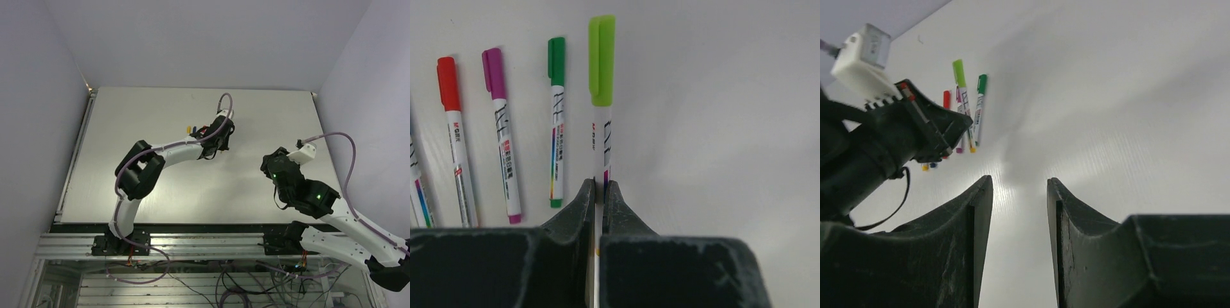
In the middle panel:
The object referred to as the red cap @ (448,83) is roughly 4.2 centimeters long.
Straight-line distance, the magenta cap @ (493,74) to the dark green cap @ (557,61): 5.1 centimeters.
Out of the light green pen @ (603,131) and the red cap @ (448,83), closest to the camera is the light green pen.
